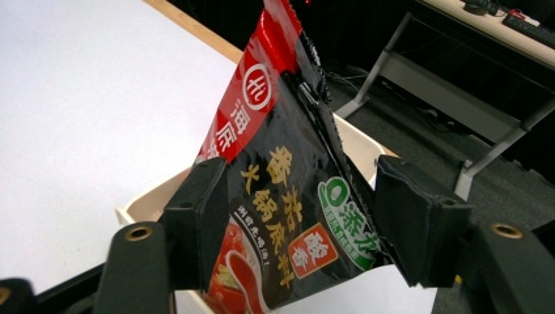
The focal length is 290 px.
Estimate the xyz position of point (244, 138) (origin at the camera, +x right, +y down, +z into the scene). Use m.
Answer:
(-0.021, -0.012, 0.186)

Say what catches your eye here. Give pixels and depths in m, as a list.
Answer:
- packet [282, 164]: 0.157 m

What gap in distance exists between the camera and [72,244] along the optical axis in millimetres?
247

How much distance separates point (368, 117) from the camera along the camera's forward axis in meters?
1.77

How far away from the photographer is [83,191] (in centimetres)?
28.0

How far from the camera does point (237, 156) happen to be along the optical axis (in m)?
0.19

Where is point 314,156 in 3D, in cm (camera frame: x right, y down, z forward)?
(1.7, 0.0, 13.1)

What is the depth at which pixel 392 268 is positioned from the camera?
32.7 centimetres

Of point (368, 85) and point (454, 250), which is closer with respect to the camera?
point (454, 250)

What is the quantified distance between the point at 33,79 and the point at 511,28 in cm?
143.9

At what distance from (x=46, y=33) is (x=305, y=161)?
0.48 m

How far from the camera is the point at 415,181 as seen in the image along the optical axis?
7.9cm

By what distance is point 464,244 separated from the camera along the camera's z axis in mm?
66

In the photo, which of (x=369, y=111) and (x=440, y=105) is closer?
(x=440, y=105)

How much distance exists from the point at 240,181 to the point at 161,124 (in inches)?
9.02

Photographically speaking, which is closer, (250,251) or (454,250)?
(454,250)

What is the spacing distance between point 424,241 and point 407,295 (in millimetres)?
295

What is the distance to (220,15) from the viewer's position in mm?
1581
